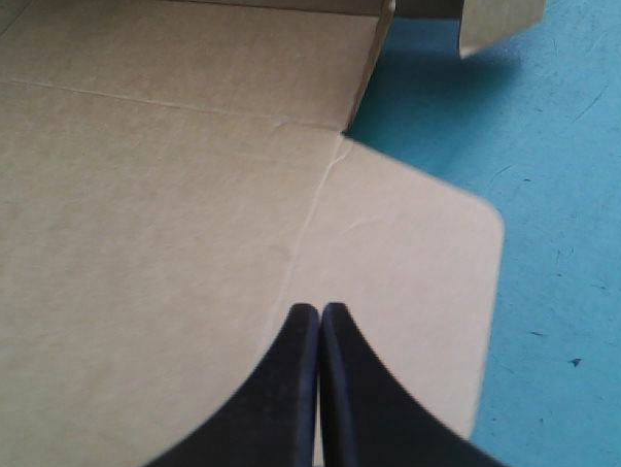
camera depth of the point at (x=472, y=95) (centimeters)	32.2
the point at (x=520, y=115) depth (centimeters)	31.1
the point at (x=259, y=9) range from camera (centimeters)	37.7
